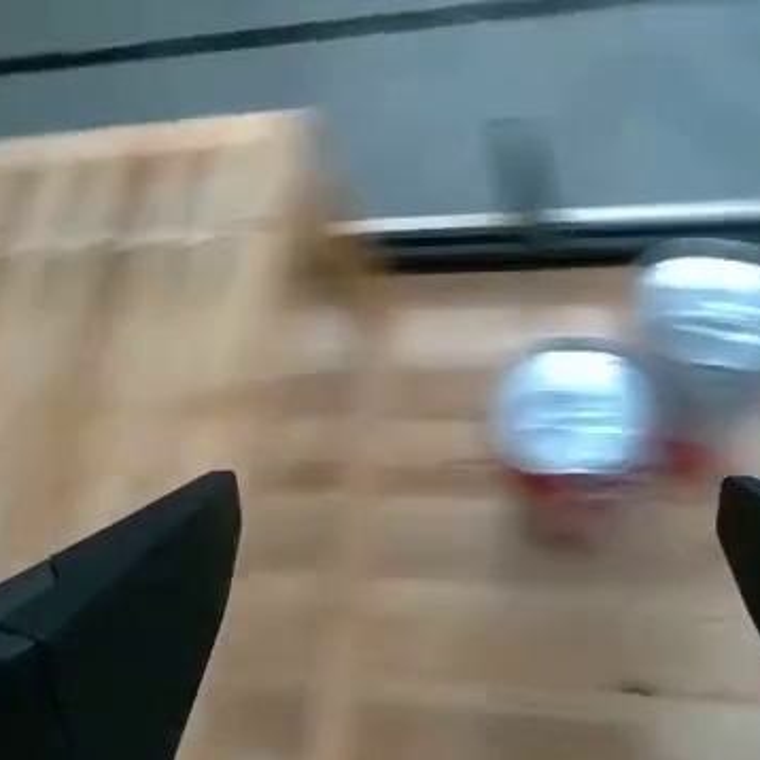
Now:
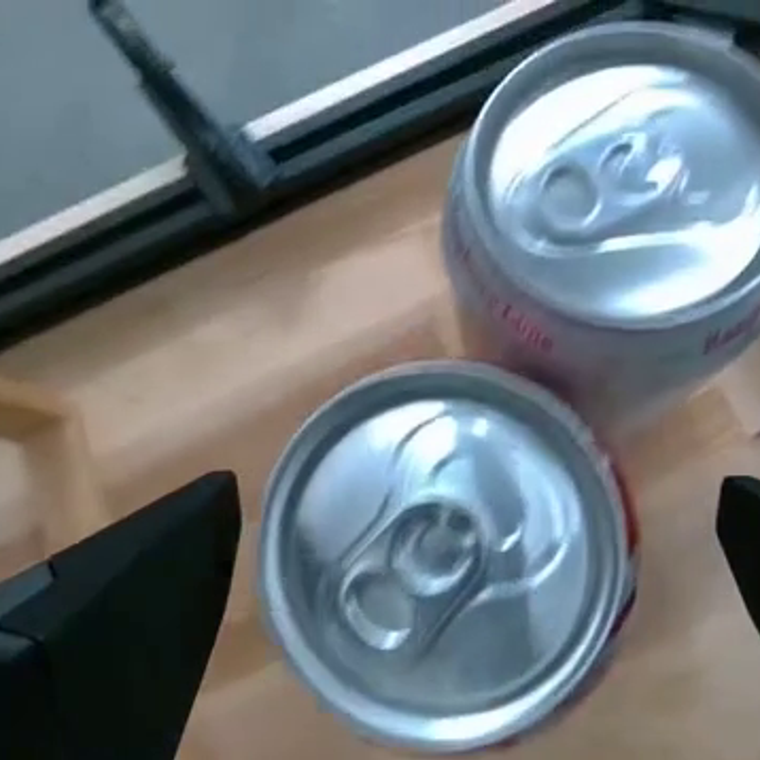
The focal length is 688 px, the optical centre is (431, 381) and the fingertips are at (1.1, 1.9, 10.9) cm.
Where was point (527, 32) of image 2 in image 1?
[729, 226]
